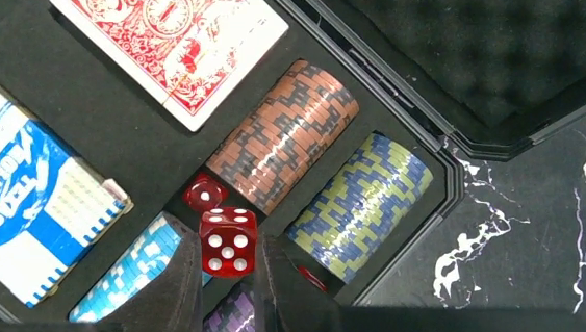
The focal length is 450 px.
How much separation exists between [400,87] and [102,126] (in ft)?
0.47

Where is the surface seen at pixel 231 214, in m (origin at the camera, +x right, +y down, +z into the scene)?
(-0.020, 0.015, 0.140)

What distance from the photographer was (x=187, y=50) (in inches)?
7.95

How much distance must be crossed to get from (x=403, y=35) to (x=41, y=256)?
0.660ft

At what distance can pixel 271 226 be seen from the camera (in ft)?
0.72

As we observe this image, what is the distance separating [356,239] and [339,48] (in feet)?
0.30

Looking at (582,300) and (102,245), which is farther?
(582,300)

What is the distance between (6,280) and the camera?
18.8 centimetres

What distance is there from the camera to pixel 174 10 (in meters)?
0.20

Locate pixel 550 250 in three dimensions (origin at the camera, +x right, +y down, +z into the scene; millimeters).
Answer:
(162, 54, 304)

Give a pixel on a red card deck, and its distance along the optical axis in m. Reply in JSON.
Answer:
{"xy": [169, 21], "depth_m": 0.200}

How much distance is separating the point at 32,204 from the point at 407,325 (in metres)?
0.20

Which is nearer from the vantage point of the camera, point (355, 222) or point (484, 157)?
point (355, 222)

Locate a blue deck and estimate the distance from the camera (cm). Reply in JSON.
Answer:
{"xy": [5, 185], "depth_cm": 18.8}

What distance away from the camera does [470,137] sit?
0.762ft

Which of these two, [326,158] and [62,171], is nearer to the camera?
[62,171]

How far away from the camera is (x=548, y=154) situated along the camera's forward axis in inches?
11.93

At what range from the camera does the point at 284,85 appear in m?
0.21

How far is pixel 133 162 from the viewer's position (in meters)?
0.21
